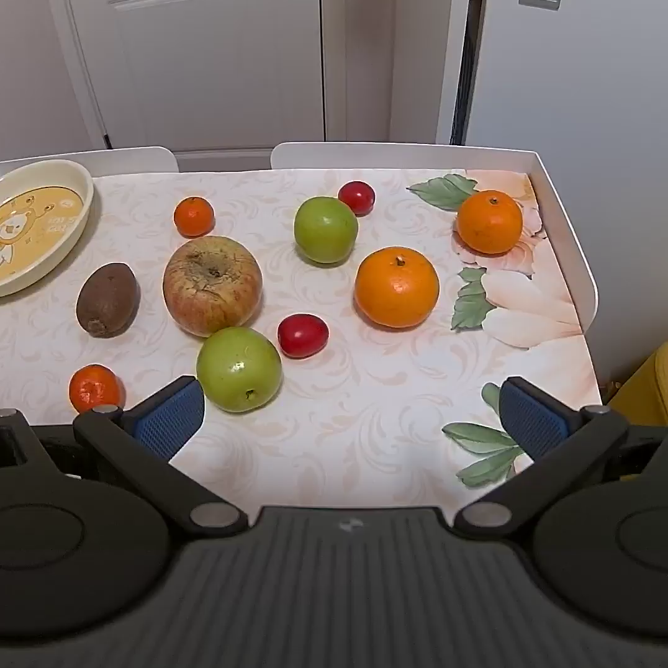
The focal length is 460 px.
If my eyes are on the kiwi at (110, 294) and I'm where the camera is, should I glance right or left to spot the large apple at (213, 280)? right
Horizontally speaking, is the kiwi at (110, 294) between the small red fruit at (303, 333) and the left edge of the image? yes
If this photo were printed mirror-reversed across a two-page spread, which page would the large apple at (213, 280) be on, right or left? right
